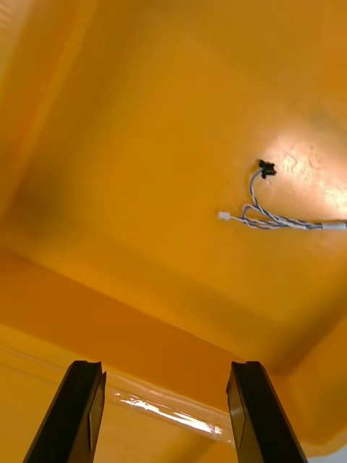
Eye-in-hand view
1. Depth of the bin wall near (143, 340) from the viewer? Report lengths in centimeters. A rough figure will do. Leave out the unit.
23
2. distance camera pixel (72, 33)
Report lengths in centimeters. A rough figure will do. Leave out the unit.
17
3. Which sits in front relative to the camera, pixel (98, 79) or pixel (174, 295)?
pixel (98, 79)
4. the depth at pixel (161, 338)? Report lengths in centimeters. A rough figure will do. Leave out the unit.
24
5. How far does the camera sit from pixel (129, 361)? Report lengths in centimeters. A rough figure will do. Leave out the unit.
20
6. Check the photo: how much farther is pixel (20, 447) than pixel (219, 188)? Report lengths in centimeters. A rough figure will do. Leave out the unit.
9
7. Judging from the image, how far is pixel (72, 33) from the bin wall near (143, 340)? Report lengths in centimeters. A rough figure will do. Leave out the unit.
22
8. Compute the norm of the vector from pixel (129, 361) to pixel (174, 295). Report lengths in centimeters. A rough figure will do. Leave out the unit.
7
